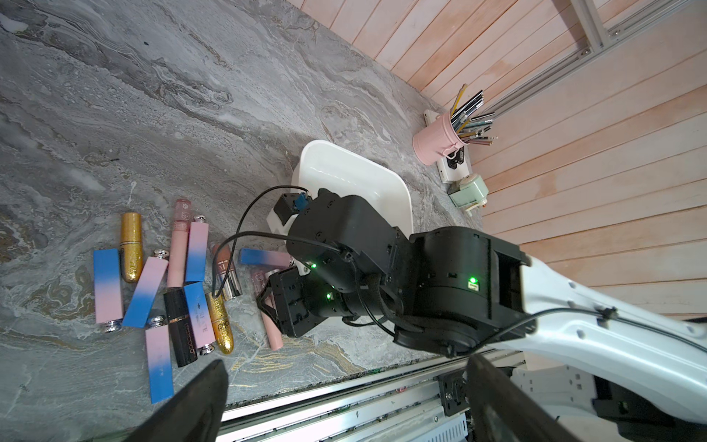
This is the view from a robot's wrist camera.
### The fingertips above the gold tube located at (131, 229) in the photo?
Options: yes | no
no

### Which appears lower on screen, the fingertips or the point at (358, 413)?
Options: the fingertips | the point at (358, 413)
the point at (358, 413)

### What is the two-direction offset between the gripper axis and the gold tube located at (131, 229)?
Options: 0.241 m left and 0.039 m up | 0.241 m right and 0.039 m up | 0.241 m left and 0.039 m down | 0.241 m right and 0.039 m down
0.241 m left and 0.039 m down

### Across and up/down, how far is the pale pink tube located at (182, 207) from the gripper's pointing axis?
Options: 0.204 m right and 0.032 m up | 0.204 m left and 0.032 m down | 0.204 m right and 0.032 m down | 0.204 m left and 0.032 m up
0.204 m left and 0.032 m down

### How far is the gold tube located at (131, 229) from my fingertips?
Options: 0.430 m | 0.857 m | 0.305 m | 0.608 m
0.305 m

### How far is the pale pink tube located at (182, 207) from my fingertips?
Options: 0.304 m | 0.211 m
0.304 m

